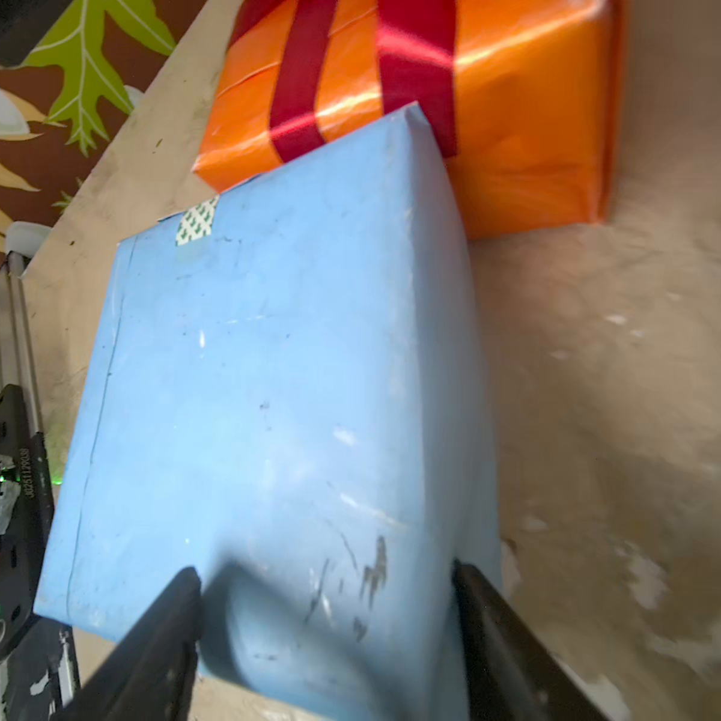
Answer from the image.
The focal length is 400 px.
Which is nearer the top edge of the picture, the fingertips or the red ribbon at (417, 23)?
the red ribbon at (417, 23)
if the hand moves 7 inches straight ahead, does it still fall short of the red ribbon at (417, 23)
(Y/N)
N
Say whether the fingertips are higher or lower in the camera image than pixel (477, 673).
higher
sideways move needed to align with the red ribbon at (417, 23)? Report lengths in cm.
2.6 centimetres right
